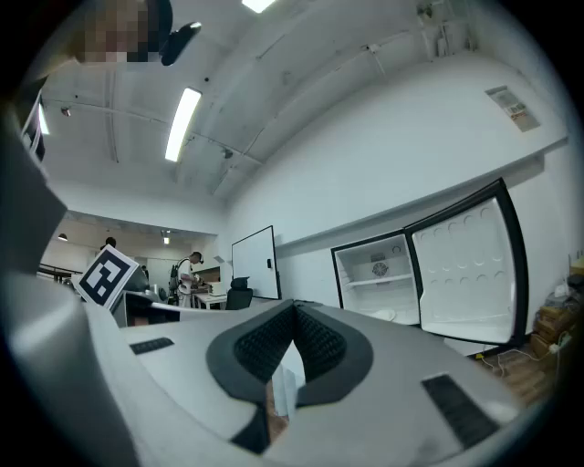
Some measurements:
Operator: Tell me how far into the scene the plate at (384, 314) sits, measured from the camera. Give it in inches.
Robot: Around 22.5 in
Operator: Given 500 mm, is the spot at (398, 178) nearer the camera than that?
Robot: No
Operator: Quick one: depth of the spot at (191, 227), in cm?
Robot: Around 261.1 cm
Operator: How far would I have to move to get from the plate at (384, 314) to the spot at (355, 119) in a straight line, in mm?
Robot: Around 1826 mm
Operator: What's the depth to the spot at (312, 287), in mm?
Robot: Around 1532 mm
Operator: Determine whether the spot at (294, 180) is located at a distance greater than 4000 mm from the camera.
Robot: No
